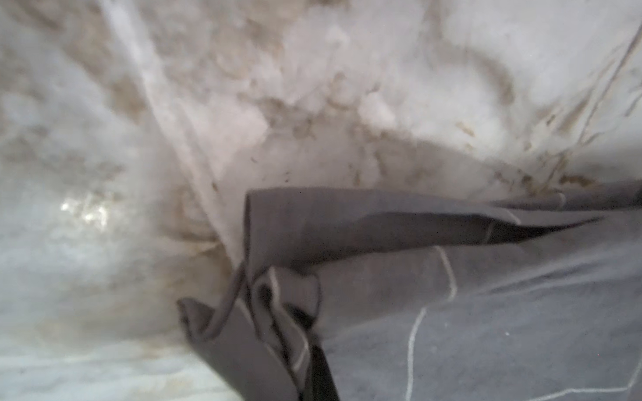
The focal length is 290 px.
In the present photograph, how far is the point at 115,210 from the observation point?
65 millimetres

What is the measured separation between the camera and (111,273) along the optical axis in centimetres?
7.0

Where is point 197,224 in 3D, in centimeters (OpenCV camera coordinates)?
(-3.2, 0.6, 7.3)

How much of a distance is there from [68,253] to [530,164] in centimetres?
13.4

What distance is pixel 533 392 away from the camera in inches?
5.86

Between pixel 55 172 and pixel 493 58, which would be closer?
pixel 55 172

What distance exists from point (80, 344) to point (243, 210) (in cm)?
5.7

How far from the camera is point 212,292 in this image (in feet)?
0.269

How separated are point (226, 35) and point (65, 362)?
9.2 centimetres

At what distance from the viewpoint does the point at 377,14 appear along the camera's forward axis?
6.7 centimetres

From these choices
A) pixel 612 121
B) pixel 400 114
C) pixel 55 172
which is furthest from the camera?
pixel 612 121

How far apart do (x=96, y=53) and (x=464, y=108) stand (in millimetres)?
89

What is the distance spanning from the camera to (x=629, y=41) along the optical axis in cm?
9.3

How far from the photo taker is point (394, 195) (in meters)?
0.085

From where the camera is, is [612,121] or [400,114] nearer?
[400,114]

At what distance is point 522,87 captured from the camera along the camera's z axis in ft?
0.288

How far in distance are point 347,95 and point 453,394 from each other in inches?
5.02

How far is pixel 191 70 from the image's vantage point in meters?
0.059

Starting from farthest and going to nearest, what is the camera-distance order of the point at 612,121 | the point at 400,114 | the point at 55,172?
the point at 612,121 > the point at 400,114 > the point at 55,172

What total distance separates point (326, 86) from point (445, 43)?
0.032 m

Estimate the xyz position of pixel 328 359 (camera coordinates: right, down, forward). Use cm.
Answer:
(0.2, 5.1, 10.3)

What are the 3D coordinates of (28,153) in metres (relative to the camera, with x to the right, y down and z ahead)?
(-0.060, -0.009, 0.055)
